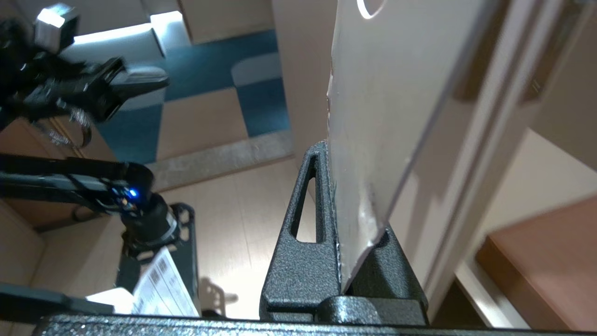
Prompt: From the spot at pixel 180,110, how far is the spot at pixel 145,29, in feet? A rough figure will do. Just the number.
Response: 4

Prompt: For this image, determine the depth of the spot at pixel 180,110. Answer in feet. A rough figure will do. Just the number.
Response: 7

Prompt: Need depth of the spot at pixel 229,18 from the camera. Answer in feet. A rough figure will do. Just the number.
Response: 10

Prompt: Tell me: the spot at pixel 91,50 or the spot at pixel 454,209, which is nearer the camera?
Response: spot at pixel 454,209

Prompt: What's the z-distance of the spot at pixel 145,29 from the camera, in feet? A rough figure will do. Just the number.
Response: 8

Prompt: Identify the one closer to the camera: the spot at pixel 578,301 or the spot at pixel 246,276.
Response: spot at pixel 578,301

